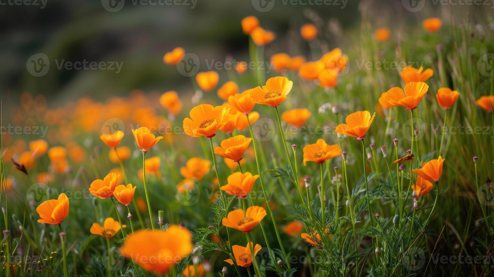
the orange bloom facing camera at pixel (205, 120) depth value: 43.4 cm.
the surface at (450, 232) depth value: 49.2 cm.
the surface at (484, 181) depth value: 50.7 cm.
